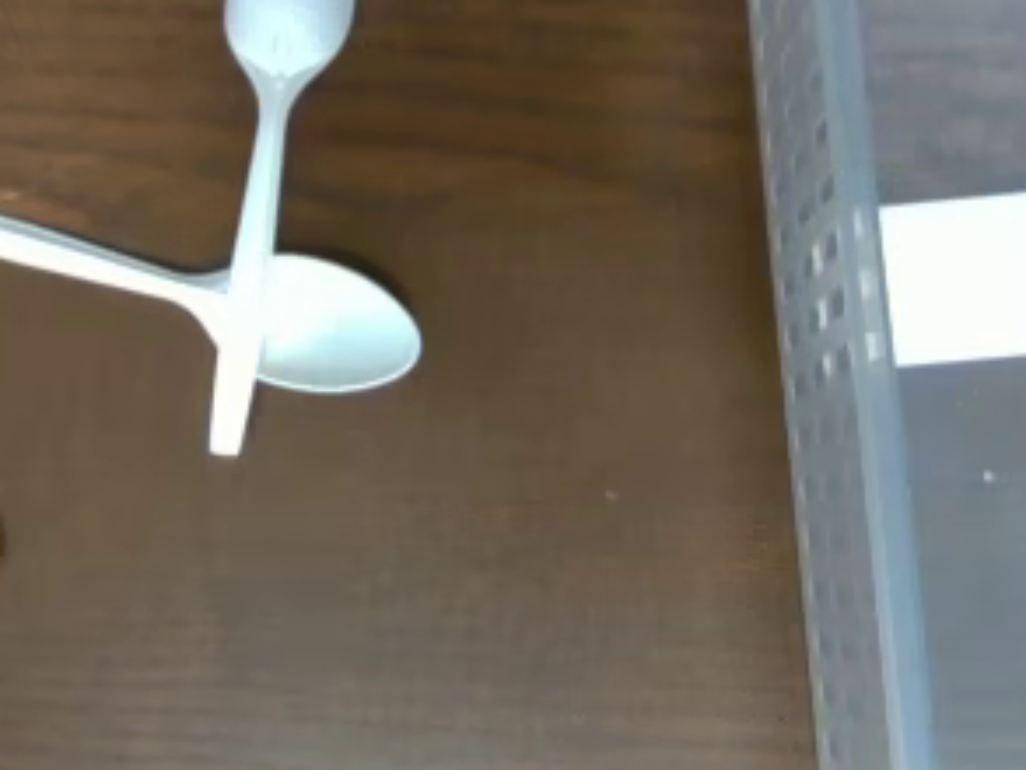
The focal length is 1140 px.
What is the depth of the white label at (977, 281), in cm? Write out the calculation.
Physical size ≈ 4.6 cm
Edges: (969, 196), (986, 360)
Apparent size = √((986 − 969)² + (360 − 196)²) = 165 px
Depth = focal length × physical size ÷ apparent size = 1140 × 4.6 ÷ 165 = 31.8 cm
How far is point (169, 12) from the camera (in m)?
0.336
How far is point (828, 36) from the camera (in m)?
0.235
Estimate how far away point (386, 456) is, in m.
0.321
